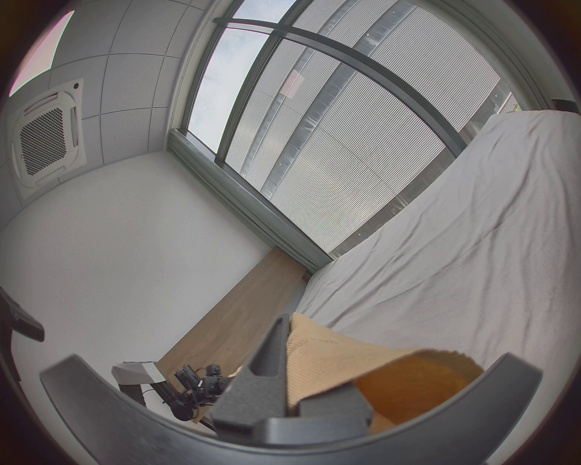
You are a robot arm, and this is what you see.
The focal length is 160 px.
[INFO] point (290, 207) distance from viewpoint (metres): 1.52
[INFO] point (278, 212) depth (from camera) (metres): 1.58
[INFO] point (267, 129) depth from viewpoint (metres): 1.26
[INFO] point (281, 287) z-depth (metres): 1.31
